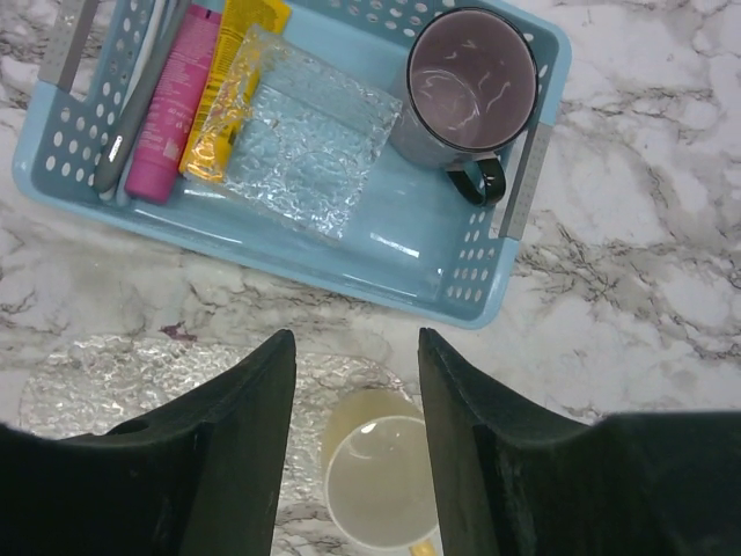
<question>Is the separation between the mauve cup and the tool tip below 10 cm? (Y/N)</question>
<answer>N</answer>
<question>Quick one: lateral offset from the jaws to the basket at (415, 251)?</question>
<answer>Right by 4.0 cm</answer>
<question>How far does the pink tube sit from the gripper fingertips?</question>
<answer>Approx. 25.4 cm</answer>
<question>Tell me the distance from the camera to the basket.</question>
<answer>Approx. 37.0 cm</answer>
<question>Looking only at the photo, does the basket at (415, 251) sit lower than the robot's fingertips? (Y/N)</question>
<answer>N</answer>
